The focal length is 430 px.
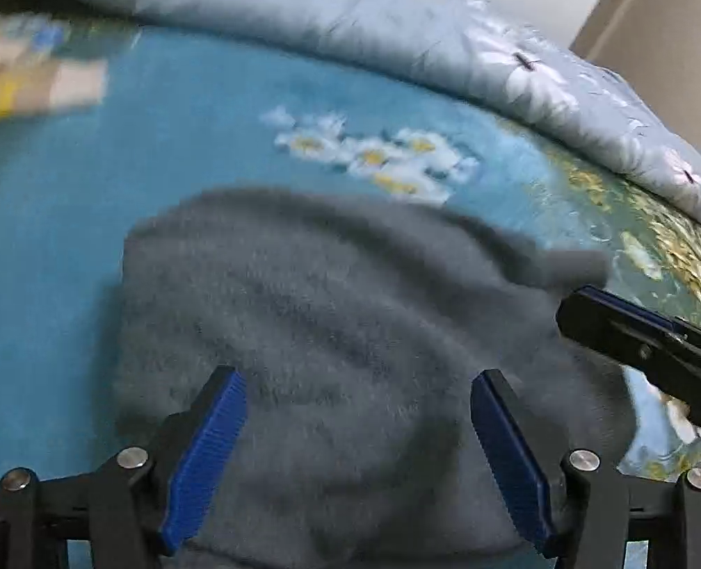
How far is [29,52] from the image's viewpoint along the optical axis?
319mm

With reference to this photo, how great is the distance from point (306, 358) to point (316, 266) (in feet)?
0.130

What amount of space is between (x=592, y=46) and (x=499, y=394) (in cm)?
405.6

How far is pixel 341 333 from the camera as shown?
16.3 cm

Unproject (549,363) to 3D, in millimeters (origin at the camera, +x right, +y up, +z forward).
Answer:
(91, -37, 179)

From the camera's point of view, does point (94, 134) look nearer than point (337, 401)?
No

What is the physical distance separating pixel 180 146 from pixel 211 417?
300 millimetres

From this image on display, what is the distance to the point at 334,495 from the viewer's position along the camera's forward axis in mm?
141

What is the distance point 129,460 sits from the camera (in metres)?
0.072

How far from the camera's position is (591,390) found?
17.7cm

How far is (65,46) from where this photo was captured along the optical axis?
0.363m

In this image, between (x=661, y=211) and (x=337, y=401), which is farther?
(x=661, y=211)

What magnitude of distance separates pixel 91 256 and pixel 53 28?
406 millimetres

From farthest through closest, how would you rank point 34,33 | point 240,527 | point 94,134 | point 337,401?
point 34,33 → point 94,134 → point 337,401 → point 240,527

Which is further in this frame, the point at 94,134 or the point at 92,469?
the point at 94,134

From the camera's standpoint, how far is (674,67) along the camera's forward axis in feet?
6.751

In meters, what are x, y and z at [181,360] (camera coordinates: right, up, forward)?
(-0.063, -0.029, 0.149)

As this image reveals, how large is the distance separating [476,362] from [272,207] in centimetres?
11.2

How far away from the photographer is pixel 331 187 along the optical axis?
365 mm

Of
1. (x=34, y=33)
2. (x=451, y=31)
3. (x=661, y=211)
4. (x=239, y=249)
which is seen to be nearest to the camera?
(x=239, y=249)

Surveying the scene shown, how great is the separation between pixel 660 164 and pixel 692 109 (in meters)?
2.232

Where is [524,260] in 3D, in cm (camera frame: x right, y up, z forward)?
(8.3, 1.1, 19.2)

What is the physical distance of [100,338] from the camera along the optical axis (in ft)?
0.673
